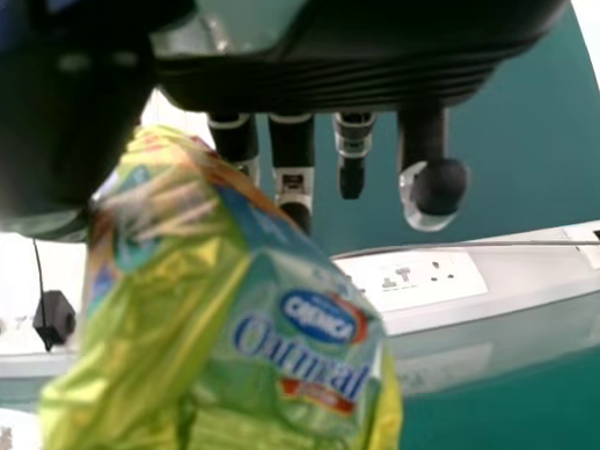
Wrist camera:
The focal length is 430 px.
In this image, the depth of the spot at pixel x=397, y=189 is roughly 61 cm.
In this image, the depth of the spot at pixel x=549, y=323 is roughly 47 cm.
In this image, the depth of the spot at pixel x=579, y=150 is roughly 64 cm.
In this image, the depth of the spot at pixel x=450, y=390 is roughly 39 cm.
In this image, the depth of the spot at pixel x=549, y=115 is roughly 64 cm.
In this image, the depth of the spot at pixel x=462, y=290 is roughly 52 cm.
